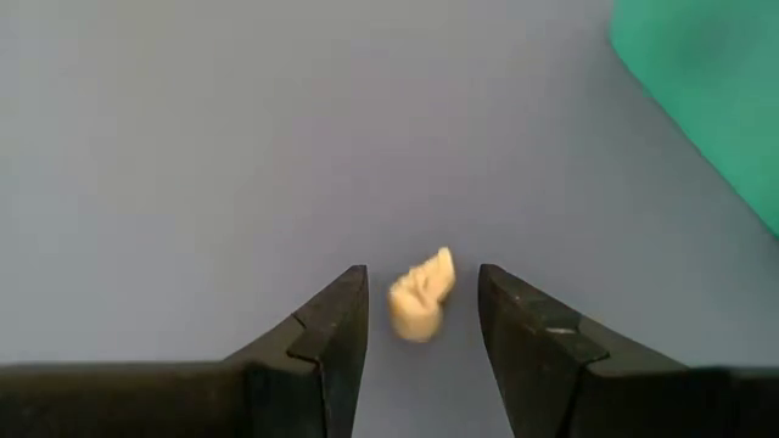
- which one closer to camera, the counter @ (x=244, y=145) or the tray @ (x=713, y=84)?
A: the counter
B: the tray
- B
- What would the small trinket @ (x=421, y=302) measure tip to tip?
A: 5 centimeters
B: 2 centimeters
- B
- What's the depth of the small trinket @ (x=421, y=302) in this frame?
A: 11 centimeters
B: 22 centimeters
C: 5 centimeters
D: 46 centimeters
- A
